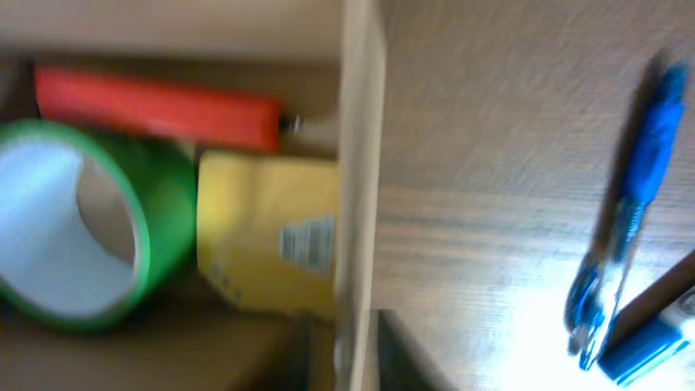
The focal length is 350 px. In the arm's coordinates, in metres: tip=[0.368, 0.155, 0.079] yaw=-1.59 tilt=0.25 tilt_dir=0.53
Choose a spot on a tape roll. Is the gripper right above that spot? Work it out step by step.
Tape roll: at (98, 189)
Where the gripper would land: (367, 230)
Error right in the image ≈ -0.147 m
Error up in the image ≈ 0.016 m
Image right, in the arm's axes = (cos(yaw), sin(yaw)) = (cos(-1.59), sin(-1.59)) = (-0.019, -1.000)
Image up, in the arm's axes = (-sin(yaw), cos(yaw)) = (1.000, -0.019)
Move = error right × image right + error up × image up = -0.147 × (-0.019, -1.000) + 0.016 × (1.000, -0.019) = (0.019, 0.147) m
New position = tip + move = (0.368, 0.155) + (0.019, 0.147) = (0.387, 0.302) m
Distance to move = √(0.019² + 0.147²) = 0.148 m
Lined up (within 0.02 m)? 0.148 ≥ 0.02, so no
